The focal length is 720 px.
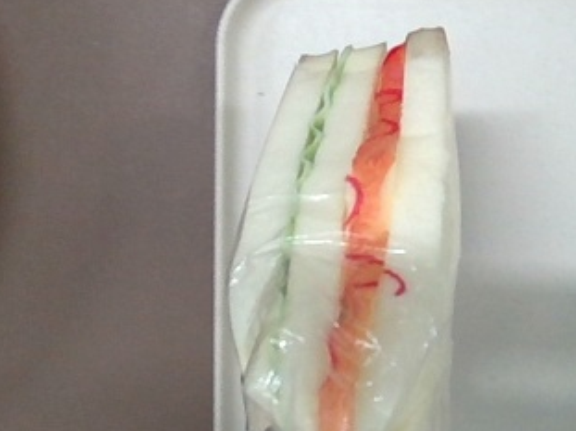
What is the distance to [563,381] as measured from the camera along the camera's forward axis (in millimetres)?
295

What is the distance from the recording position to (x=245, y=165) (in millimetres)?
317

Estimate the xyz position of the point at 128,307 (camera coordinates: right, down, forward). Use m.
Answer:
(-0.071, 0.042, 0.338)

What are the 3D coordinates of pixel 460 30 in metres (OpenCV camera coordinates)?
(0.071, -0.076, 0.292)

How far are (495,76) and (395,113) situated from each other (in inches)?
4.93

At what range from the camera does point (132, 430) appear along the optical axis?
344 mm

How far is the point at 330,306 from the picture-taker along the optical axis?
15.1cm

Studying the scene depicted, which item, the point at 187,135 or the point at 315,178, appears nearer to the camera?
the point at 315,178

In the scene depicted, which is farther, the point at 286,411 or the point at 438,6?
the point at 438,6

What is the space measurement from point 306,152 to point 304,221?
0.084 ft

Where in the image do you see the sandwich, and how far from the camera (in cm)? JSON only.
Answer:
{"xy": [345, 282], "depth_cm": 15.3}

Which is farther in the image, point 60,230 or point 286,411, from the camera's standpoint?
point 60,230

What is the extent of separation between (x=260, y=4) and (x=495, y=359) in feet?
0.595

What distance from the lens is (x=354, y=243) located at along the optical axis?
0.157 metres

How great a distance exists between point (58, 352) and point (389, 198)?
0.770 feet

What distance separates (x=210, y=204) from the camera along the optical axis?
0.325 metres

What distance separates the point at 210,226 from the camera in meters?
0.326

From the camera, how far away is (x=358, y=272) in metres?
0.153
